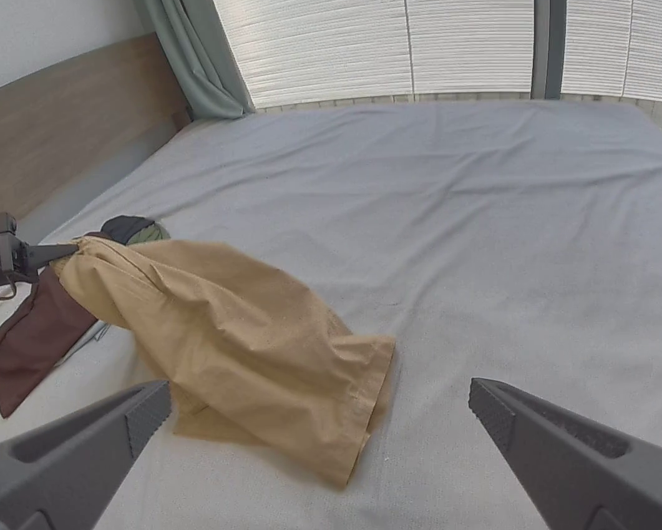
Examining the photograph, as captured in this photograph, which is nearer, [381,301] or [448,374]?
[448,374]

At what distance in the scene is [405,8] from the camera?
98.9cm

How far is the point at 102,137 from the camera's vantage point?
38.80 inches

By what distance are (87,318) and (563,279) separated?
0.817m

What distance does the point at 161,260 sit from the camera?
0.424m

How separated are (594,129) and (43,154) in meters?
1.751

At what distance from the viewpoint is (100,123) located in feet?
3.165

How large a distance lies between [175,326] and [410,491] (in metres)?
0.328

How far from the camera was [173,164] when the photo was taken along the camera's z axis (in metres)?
1.025

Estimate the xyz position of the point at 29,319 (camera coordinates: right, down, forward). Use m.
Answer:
(-0.608, 0.133, 0.503)

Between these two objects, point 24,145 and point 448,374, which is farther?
point 24,145

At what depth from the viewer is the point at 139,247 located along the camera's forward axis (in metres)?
0.416

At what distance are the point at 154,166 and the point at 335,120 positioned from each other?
27.23 inches

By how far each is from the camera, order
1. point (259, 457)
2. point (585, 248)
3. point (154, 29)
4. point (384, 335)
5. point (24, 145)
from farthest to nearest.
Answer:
point (154, 29) → point (24, 145) → point (585, 248) → point (384, 335) → point (259, 457)

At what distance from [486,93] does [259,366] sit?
1.350 meters

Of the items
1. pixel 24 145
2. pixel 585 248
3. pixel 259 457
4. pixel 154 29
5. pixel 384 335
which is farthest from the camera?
pixel 154 29

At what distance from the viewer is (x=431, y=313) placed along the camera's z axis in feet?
1.458

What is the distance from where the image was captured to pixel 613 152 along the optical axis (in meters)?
0.660

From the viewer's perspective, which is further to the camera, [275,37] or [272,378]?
[275,37]

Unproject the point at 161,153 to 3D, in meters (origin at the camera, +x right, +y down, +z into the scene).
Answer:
(-0.677, -0.429, 1.139)

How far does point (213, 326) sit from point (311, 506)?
231 mm

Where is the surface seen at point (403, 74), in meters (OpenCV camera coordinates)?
(0.306, -0.772, 1.171)

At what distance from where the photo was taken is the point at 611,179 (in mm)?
581
